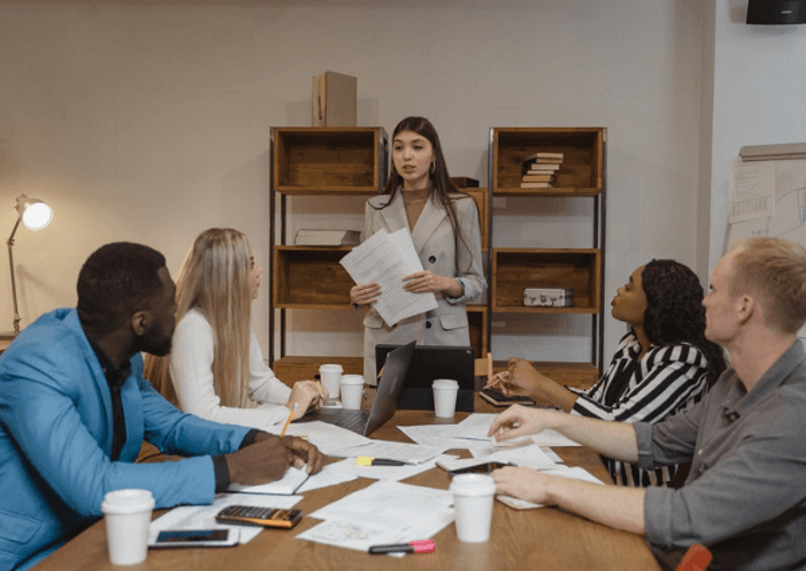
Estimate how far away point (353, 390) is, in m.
2.156
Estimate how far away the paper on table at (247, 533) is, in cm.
122.3
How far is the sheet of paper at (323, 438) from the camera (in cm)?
177.6
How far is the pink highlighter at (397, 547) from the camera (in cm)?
107.0
